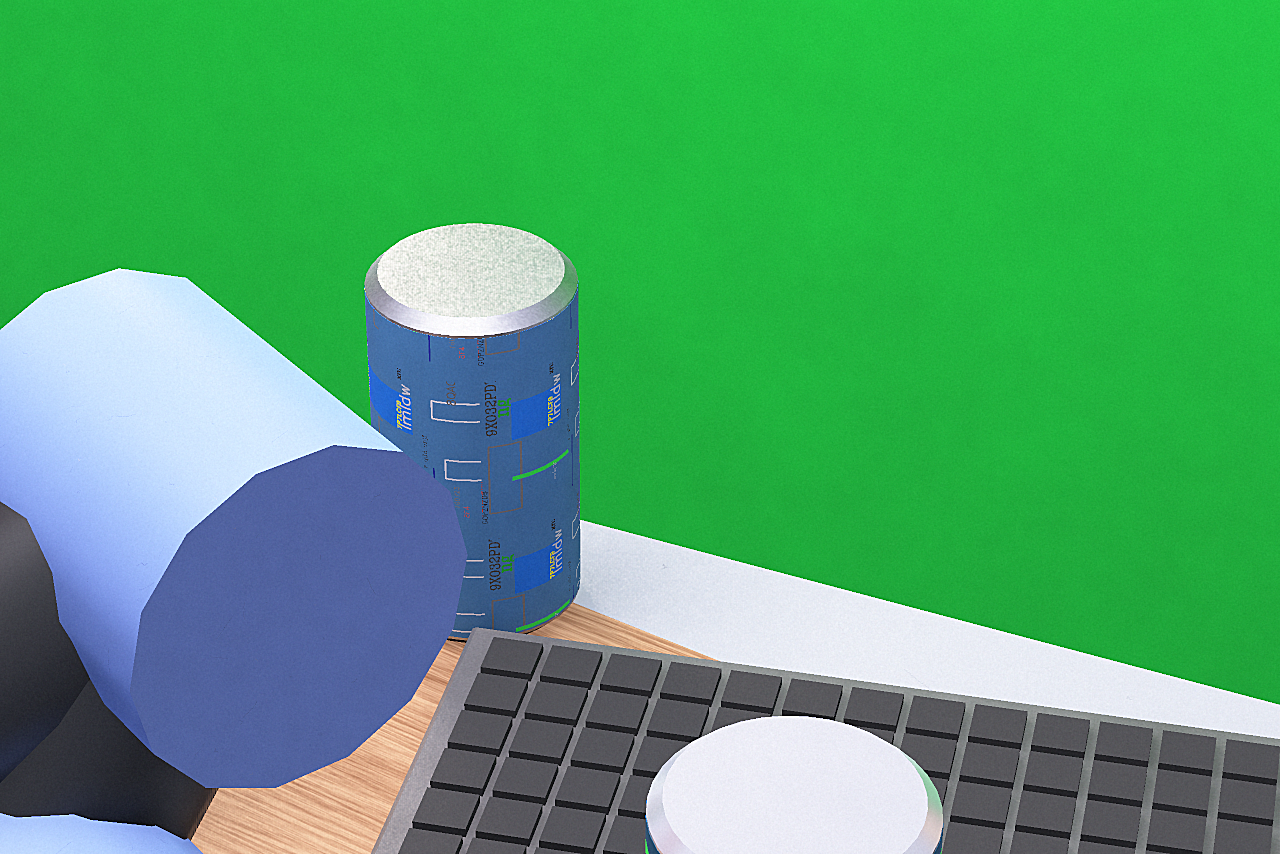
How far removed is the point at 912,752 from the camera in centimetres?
96.6

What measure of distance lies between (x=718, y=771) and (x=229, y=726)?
21.0 cm

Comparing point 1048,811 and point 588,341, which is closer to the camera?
point 1048,811

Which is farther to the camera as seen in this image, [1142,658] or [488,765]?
[1142,658]

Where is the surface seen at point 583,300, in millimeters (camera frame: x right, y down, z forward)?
(-25, -55, 1415)

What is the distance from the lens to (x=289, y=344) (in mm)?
1501

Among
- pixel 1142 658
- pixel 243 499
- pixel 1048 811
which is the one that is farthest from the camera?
pixel 1142 658

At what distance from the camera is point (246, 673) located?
0.625 m

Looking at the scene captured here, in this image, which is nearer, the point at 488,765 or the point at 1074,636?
the point at 488,765

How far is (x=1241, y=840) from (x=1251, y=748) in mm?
43

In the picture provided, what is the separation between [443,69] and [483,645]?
0.432 m

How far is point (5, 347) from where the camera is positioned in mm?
652

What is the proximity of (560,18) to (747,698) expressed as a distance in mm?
443

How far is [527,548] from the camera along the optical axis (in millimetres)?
1020

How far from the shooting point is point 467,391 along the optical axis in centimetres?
98.2

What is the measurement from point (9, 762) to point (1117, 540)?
79.4cm

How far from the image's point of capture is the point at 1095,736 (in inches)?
38.49

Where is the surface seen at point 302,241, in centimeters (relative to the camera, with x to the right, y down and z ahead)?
(-15.3, -8.4, 146.6)

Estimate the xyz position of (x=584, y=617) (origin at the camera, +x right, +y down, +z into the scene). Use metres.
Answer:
(-0.018, 0.062, 1.051)

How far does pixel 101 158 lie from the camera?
1492mm

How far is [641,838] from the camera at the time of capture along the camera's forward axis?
932mm

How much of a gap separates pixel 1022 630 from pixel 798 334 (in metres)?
0.164

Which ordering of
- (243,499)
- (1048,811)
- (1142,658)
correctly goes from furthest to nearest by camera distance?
(1142,658) > (1048,811) > (243,499)
